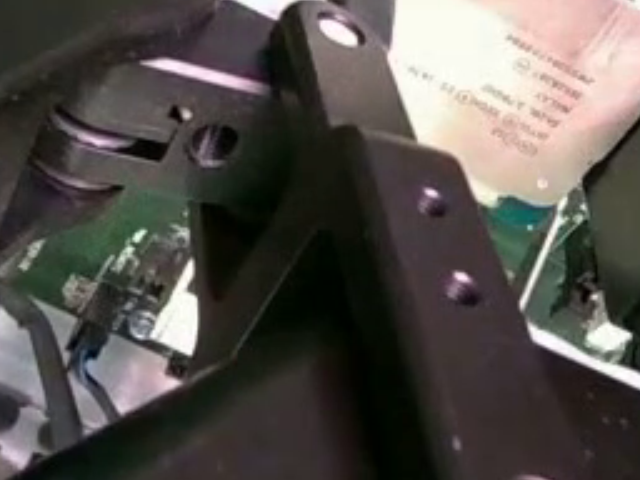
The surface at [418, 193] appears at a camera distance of 3.5 inches.
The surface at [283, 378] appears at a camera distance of 3.0 inches.
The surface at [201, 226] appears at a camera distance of 4.6 inches.
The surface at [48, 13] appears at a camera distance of 3.8 inches.
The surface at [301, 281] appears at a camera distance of 3.7 inches.
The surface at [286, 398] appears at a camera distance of 2.9 inches.
